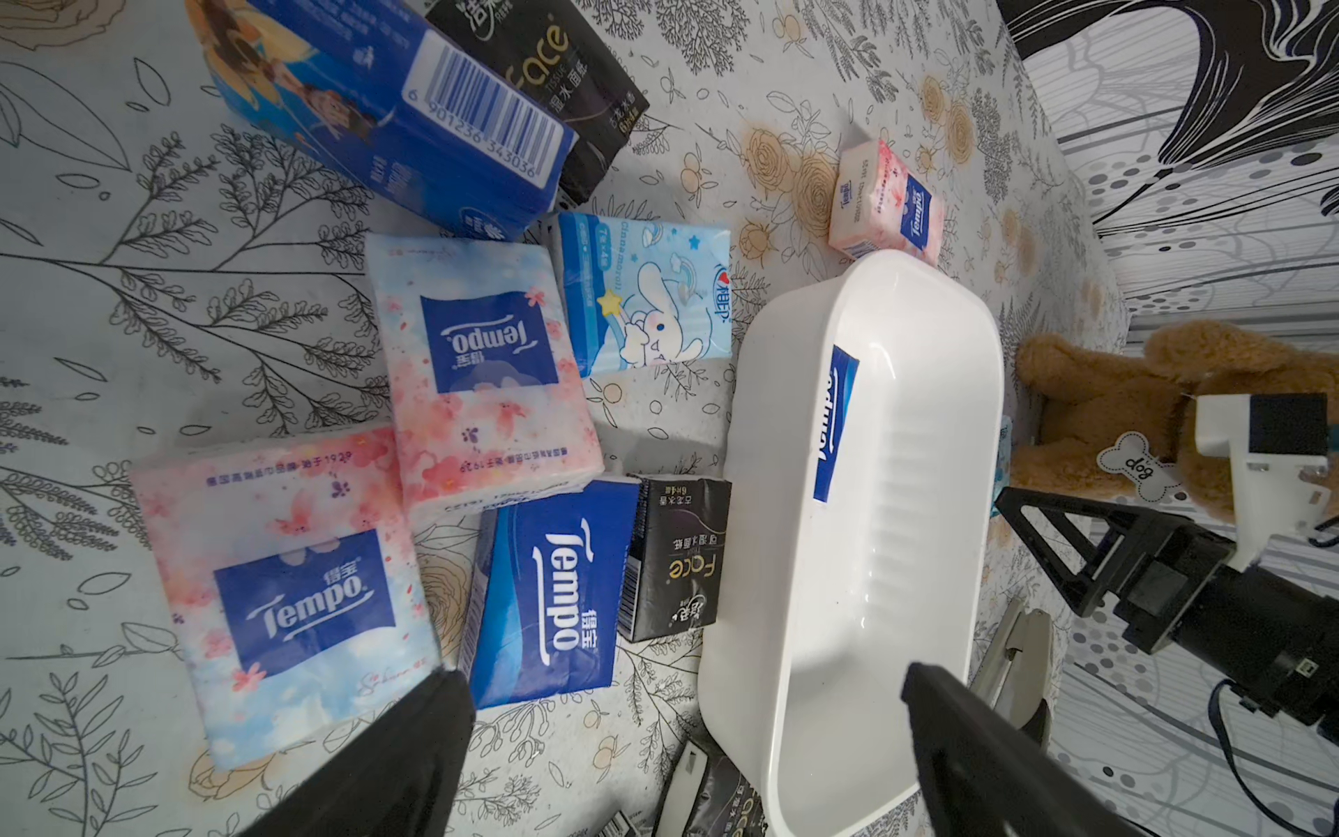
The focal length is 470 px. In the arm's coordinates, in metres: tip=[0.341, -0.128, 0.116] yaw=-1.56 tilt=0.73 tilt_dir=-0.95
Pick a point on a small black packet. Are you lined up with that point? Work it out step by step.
Small black packet: at (671, 577)
Going straight down, the gripper lands at: (541, 569)
Gap right in the picture ≈ 0.056 m
Gap up in the picture ≈ -0.018 m
Picture right, in the arm's axes = (cos(yaw), sin(yaw)) = (cos(-1.56), sin(-1.56)) = (0.011, -1.000)
Picture up, in the arm's axes = (-sin(yaw), cos(yaw)) = (1.000, 0.011)
Move = gap right × picture right + gap up × picture up = 0.056 × (0.011, -1.000) + (-0.018) × (1.000, 0.011) = (-0.017, -0.056) m
Goal = tip + move = (0.341, -0.128) + (-0.017, -0.056) = (0.324, -0.184) m
Distance to move = √((-0.017)² + (-0.056)²) = 0.059 m
Lined up (within 0.02 m)? 0.059 ≥ 0.02, so no
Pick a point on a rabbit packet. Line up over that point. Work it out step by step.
Rabbit packet: at (644, 280)
Going straight down, the gripper lands at: (541, 569)
Gap right in the picture ≈ 0.040 m
Gap up in the picture ≈ 0.092 m
Picture right, in the arm's axes = (cos(yaw), sin(yaw)) = (cos(-1.56), sin(-1.56)) = (0.011, -1.000)
Picture up, in the arm's axes = (-sin(yaw), cos(yaw)) = (1.000, 0.011)
Move = gap right × picture right + gap up × picture up = 0.040 × (0.011, -1.000) + 0.092 × (1.000, 0.011) = (0.092, -0.039) m
Goal = tip + move = (0.341, -0.128) + (0.092, -0.039) = (0.433, -0.167) m
Distance to move = √(0.092² + (-0.039)²) = 0.100 m
Already lined up (within 0.02 m)? 0.100 ≥ 0.02, so no
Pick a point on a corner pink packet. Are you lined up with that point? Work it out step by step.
Corner pink packet: at (886, 210)
Going straight down, the gripper lands at: (541, 569)
Gap right in the picture ≈ 0.189 m
Gap up in the picture ≈ 0.142 m
Picture right, in the arm's axes = (cos(yaw), sin(yaw)) = (cos(-1.56), sin(-1.56)) = (0.011, -1.000)
Picture up, in the arm's axes = (-sin(yaw), cos(yaw)) = (1.000, 0.011)
Move = gap right × picture right + gap up × picture up = 0.189 × (0.011, -1.000) + 0.142 × (1.000, 0.011) = (0.144, -0.187) m
Goal = tip + move = (0.341, -0.128) + (0.144, -0.187) = (0.485, -0.315) m
Distance to move = √(0.144² + (-0.187)²) = 0.236 m
Lined up (within 0.02 m)? 0.236 ≥ 0.02, so no
